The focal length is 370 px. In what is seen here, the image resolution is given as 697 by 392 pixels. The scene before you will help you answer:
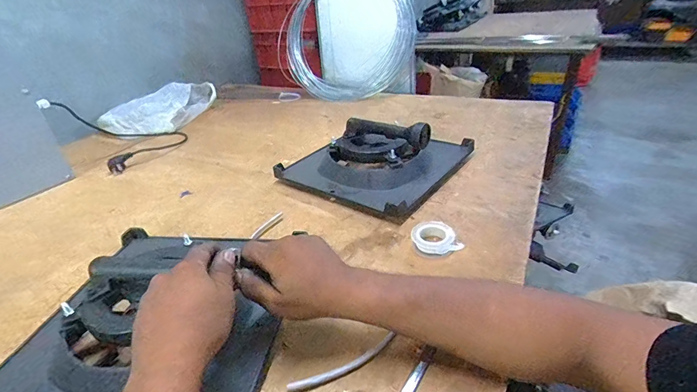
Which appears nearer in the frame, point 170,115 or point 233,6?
point 170,115

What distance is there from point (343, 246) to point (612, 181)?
212.7cm

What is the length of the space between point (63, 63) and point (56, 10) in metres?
0.14

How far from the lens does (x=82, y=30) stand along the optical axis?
1084 mm

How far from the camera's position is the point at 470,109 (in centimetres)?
102.1

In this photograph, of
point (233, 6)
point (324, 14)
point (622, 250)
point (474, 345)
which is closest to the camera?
point (474, 345)

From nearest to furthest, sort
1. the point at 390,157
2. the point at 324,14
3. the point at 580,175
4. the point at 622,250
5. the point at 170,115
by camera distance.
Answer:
the point at 390,157 → the point at 170,115 → the point at 324,14 → the point at 622,250 → the point at 580,175

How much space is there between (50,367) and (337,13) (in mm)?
1202

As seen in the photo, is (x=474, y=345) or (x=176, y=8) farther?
(x=176, y=8)

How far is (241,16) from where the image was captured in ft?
5.03

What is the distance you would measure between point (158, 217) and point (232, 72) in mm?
1048

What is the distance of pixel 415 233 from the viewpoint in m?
0.54

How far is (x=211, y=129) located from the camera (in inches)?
42.63

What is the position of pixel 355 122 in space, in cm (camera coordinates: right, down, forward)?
(1.5, -14.9, 74.3)

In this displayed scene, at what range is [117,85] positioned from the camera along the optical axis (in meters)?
1.20

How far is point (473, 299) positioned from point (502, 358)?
0.183 feet

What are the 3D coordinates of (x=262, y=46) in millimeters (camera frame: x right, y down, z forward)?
(-372, -645, 1594)

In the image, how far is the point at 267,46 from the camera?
62.34 inches

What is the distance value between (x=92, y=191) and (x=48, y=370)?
50.7cm

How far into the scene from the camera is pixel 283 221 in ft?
2.09

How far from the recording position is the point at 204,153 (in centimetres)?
92.9

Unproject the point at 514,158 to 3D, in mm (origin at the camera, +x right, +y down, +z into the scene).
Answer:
(334, -76, 745)

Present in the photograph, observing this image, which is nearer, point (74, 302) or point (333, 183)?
point (74, 302)
